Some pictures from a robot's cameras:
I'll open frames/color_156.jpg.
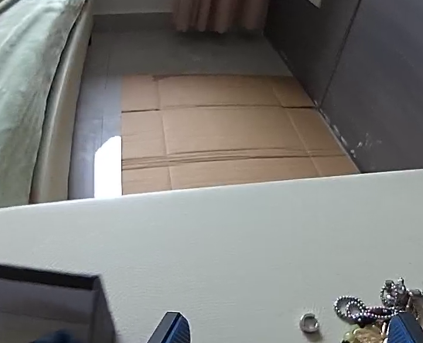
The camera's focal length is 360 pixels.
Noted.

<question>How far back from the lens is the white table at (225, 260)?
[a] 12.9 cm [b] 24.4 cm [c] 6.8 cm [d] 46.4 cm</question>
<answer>b</answer>
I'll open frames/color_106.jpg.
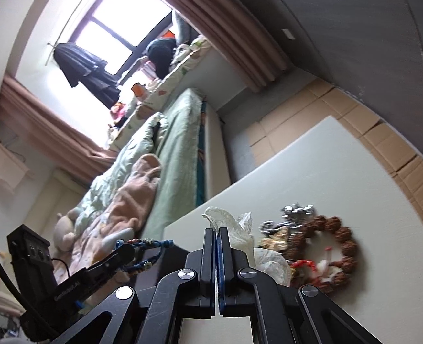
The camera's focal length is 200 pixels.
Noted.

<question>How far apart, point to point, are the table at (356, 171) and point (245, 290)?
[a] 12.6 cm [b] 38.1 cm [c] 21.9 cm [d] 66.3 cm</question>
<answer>c</answer>
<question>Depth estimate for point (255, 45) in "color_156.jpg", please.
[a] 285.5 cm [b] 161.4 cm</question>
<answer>b</answer>
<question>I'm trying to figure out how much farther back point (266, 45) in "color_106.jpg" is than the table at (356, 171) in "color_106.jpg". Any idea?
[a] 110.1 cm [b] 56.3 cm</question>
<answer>a</answer>
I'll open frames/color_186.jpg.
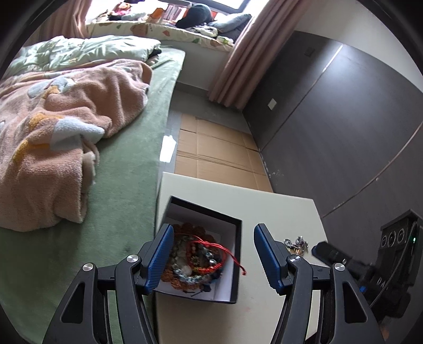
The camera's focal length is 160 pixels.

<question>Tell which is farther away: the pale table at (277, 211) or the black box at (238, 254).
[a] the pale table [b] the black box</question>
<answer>a</answer>
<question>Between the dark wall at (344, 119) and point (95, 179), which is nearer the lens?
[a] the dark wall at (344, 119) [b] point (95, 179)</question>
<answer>b</answer>
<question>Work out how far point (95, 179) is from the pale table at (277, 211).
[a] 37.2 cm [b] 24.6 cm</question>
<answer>a</answer>
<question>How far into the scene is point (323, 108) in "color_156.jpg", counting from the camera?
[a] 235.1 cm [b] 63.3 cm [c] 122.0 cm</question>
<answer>c</answer>
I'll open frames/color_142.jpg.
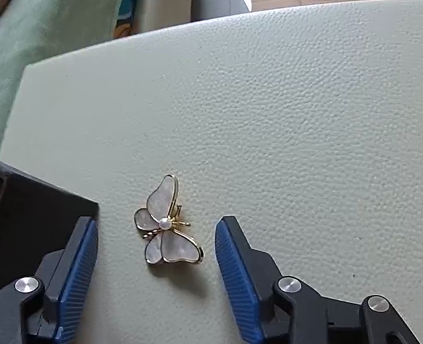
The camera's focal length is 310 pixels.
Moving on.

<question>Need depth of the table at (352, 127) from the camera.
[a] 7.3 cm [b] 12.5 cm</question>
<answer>b</answer>
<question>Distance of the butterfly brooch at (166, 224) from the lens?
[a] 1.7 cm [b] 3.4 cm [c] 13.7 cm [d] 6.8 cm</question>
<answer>c</answer>
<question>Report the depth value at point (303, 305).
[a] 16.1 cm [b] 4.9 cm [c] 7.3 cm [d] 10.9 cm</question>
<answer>c</answer>
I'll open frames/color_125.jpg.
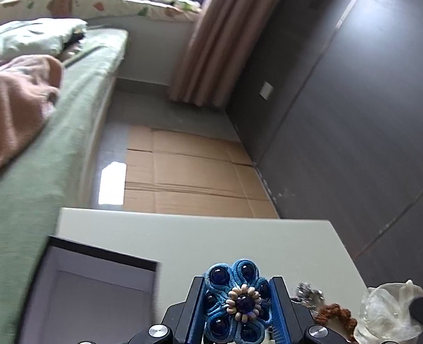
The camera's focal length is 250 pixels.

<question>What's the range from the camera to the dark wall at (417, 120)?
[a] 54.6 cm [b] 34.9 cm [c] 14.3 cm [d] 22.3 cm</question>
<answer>a</answer>
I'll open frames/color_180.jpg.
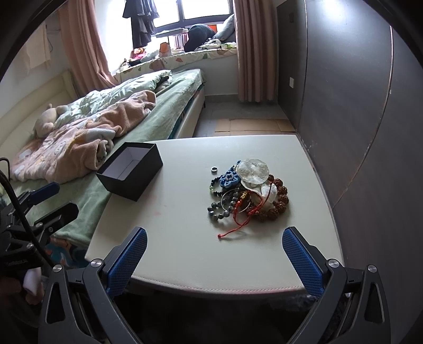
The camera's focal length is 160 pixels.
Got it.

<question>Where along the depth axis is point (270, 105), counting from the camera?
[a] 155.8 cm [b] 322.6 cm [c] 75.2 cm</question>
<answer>a</answer>
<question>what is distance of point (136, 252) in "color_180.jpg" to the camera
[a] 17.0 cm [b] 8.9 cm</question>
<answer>b</answer>
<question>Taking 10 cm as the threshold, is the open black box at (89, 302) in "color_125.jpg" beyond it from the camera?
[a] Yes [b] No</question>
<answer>a</answer>
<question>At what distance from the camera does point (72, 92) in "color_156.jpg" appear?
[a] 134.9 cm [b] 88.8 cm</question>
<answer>b</answer>
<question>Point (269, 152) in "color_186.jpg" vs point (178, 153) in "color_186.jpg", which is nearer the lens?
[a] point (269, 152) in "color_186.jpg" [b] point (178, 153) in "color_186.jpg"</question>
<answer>b</answer>
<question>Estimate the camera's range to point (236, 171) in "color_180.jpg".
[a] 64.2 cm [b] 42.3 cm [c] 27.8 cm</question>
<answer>c</answer>
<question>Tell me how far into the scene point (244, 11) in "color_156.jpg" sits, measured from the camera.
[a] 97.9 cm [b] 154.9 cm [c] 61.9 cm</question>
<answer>b</answer>
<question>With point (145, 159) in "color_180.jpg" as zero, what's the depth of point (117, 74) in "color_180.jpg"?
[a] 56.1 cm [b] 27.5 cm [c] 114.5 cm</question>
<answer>c</answer>
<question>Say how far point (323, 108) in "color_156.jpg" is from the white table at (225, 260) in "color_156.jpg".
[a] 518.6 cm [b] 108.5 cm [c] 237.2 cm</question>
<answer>b</answer>
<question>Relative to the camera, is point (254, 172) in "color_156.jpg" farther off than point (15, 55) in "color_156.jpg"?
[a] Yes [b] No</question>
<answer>a</answer>
